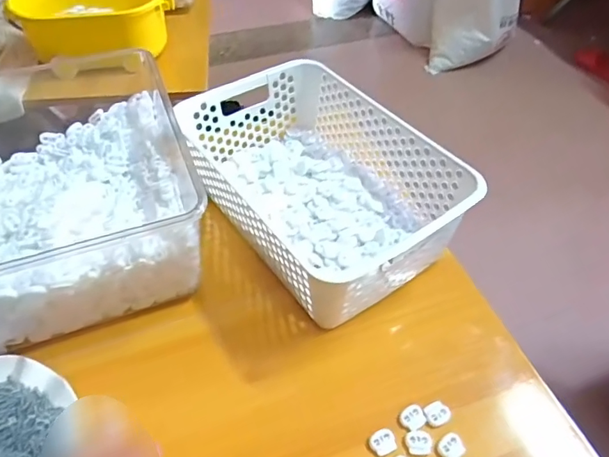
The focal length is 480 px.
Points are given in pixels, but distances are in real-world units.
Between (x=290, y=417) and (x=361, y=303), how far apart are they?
126 millimetres

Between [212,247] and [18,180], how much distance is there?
0.766 ft

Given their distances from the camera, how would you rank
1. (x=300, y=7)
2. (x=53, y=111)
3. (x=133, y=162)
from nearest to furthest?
1. (x=133, y=162)
2. (x=53, y=111)
3. (x=300, y=7)

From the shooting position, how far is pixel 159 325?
1.615 ft

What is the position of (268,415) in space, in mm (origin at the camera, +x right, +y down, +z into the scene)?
(-33, 172, 446)

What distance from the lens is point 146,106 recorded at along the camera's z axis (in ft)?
1.921

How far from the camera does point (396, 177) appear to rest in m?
0.572

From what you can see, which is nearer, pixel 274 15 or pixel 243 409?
pixel 243 409

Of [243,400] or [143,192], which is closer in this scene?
[243,400]

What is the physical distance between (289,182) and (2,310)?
1.047ft

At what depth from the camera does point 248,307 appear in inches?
19.91

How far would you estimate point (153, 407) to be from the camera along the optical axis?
43.1 centimetres

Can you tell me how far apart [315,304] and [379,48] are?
1.793 meters

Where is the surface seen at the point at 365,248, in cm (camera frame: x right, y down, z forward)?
(6.5, 2.1, 51.2)

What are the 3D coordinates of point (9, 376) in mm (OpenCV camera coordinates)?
(-265, 133, 434)

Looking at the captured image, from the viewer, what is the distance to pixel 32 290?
16.07 inches

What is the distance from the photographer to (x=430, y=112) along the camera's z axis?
2.039 m

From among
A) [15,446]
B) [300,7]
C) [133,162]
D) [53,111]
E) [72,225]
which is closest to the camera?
[15,446]

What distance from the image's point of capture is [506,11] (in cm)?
160.4

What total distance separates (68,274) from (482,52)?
1.675 meters

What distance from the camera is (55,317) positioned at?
1.438 ft

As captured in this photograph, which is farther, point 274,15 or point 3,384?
point 274,15

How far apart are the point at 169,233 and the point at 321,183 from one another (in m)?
0.197
